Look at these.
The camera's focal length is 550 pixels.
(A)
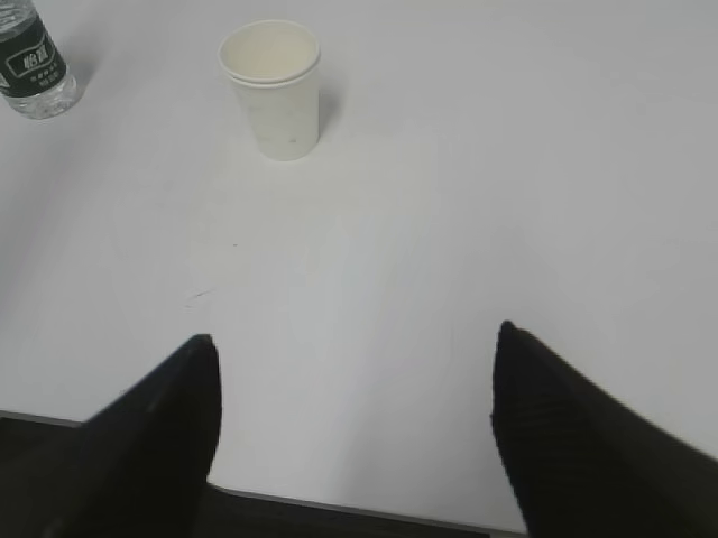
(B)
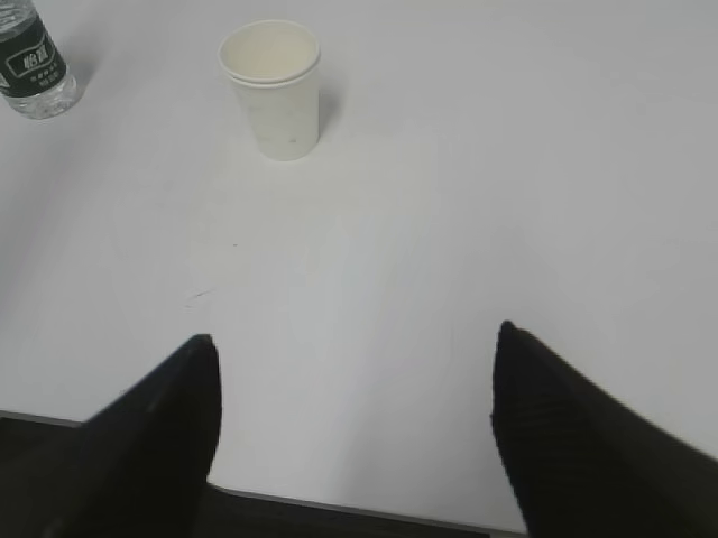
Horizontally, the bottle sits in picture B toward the left.
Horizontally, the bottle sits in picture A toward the left.
